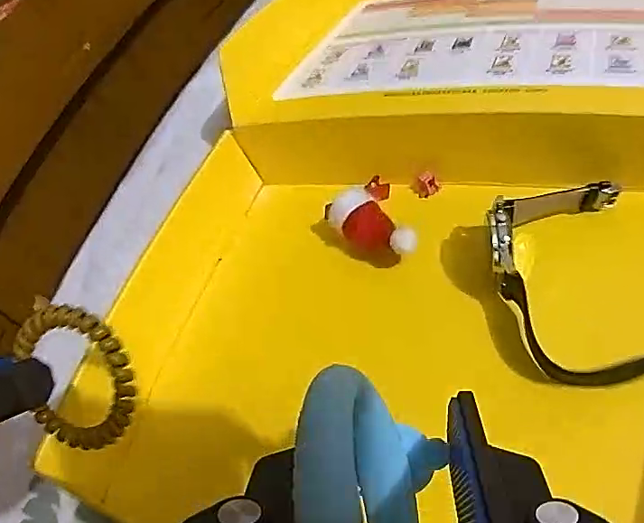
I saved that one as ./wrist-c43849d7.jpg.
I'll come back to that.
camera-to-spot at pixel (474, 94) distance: 29.5 cm
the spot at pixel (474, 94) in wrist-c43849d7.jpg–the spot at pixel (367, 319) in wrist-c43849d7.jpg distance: 13.9 cm
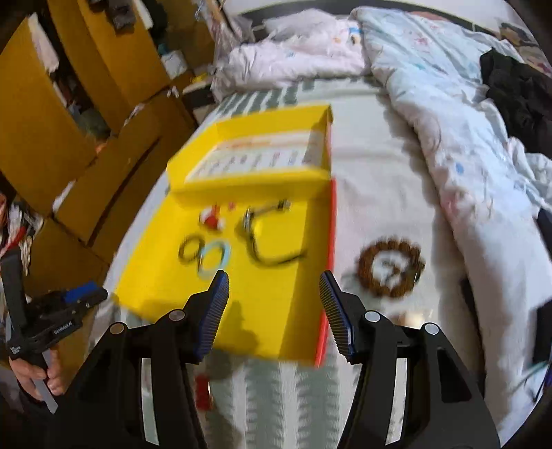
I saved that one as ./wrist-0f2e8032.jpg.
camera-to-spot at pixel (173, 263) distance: 34.9 cm
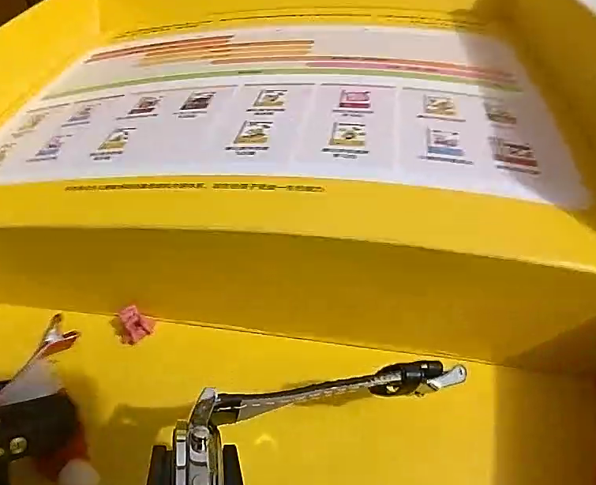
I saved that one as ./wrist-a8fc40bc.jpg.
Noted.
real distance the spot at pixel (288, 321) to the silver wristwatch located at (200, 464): 7.6 cm
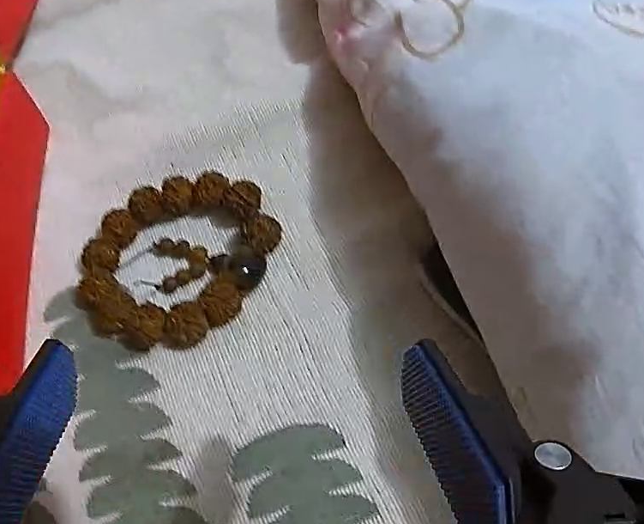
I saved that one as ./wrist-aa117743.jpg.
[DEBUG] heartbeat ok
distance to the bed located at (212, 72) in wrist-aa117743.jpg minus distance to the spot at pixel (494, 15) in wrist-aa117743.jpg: 9.4 cm
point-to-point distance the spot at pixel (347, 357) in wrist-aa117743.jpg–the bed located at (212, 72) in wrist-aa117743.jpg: 18.3 cm
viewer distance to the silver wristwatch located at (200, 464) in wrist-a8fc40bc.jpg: 9.8 cm
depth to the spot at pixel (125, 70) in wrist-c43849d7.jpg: 108.8 cm
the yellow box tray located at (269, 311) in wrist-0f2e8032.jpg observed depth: 24.9 cm
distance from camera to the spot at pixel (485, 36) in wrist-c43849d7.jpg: 34.2 cm
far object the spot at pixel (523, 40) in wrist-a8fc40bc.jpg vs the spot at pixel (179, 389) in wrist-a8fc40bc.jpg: the spot at pixel (523, 40) in wrist-a8fc40bc.jpg
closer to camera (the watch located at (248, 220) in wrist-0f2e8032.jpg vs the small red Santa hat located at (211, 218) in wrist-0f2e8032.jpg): the watch
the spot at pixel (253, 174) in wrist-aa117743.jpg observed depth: 26.7 cm
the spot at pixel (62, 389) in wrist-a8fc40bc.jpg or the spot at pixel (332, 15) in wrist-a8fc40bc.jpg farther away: the spot at pixel (332, 15) in wrist-a8fc40bc.jpg
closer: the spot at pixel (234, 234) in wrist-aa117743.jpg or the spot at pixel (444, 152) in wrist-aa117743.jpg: the spot at pixel (444, 152) in wrist-aa117743.jpg
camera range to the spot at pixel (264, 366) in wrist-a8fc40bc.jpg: 16.9 cm
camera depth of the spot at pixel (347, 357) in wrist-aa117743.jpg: 23.0 cm
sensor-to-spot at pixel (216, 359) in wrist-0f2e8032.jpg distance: 23.1 cm
